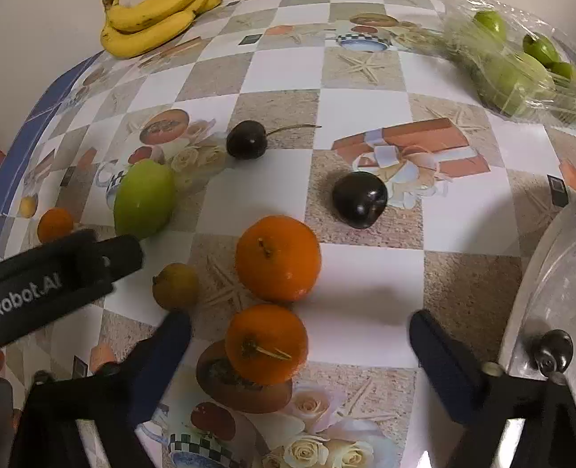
> Which sits further from the lens, the spot at (402,136) or the spot at (196,392)?
A: the spot at (402,136)
B: the spot at (196,392)
A
> the depth at the spot at (405,136)?
A: 0.514 m
B: 0.285 m
C: 0.158 m
C
> Determine whether the spot at (108,60) or the spot at (461,430) is closer to the camera.
A: the spot at (108,60)
B: the spot at (461,430)
B
> Has the spot at (477,84) got more than 0.09 m of space between it and the camera?
A: No
B: Yes
B
> distance camera the spot at (243,14)
A: 0.271 m
B: 0.421 m
A
